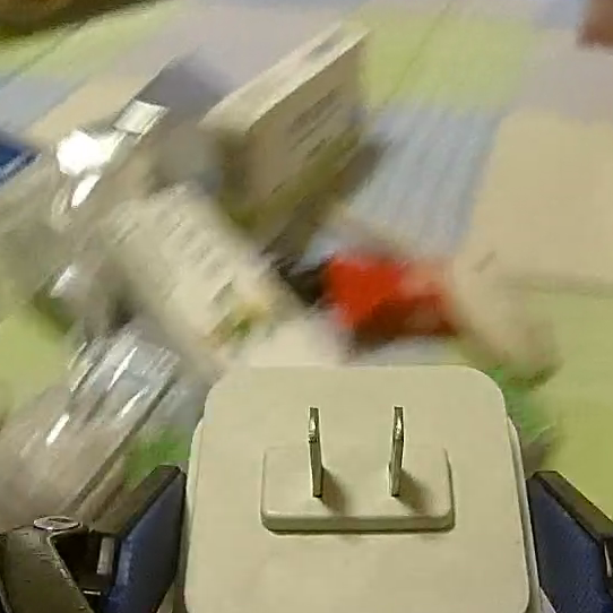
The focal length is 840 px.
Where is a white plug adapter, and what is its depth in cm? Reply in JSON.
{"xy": [355, 535], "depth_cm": 10.7}
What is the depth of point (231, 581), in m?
0.101
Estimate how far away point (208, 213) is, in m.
0.334
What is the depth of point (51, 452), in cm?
26.4
